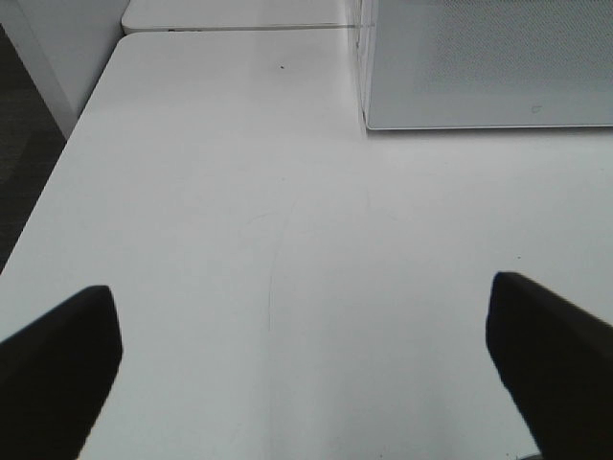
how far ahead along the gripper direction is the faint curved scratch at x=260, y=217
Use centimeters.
About 33.5 centimeters.
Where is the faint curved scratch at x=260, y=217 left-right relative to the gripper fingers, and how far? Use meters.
0.040 meters left.
